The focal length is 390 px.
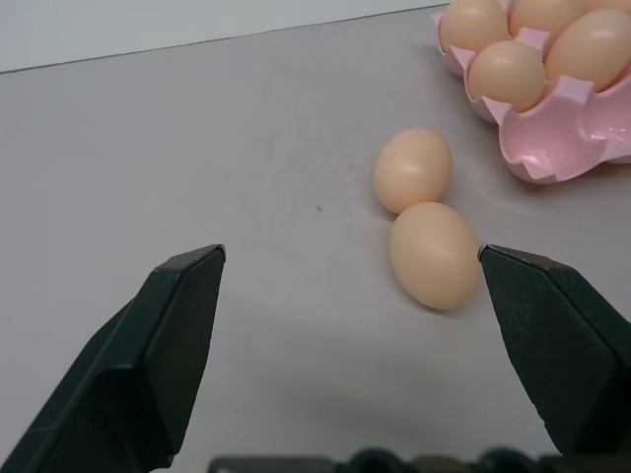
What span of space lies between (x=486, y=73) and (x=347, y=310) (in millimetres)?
151

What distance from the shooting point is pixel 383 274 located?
18.6cm

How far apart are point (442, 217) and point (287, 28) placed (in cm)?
21.2

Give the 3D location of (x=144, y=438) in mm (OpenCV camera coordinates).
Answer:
(-29, 34, 65)

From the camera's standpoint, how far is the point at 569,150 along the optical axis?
8.22 inches

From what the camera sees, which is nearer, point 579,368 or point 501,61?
point 579,368

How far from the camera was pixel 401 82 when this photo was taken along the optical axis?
26.0cm

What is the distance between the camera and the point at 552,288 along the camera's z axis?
73mm

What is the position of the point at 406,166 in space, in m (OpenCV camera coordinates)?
(0.044, -0.035, 0.188)

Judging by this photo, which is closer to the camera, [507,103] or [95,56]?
[507,103]

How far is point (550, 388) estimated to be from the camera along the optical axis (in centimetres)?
7.4

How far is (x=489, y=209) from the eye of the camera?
0.203 m

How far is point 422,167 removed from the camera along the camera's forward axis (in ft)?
0.614

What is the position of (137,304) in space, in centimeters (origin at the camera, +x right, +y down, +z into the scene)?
(-3.1, 1.2, 6.8)

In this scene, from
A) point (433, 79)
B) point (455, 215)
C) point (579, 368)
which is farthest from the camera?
point (433, 79)

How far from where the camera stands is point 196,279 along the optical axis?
0.080 meters

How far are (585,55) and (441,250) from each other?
0.484 feet

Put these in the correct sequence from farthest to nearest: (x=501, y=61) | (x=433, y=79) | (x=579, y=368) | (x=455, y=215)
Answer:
(x=433, y=79)
(x=501, y=61)
(x=455, y=215)
(x=579, y=368)

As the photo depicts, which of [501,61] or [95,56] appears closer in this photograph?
[501,61]

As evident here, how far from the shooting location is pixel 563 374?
0.230 feet

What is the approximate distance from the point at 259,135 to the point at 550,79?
174 mm

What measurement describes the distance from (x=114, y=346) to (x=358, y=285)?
13.2 cm

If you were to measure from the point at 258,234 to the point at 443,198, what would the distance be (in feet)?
0.326
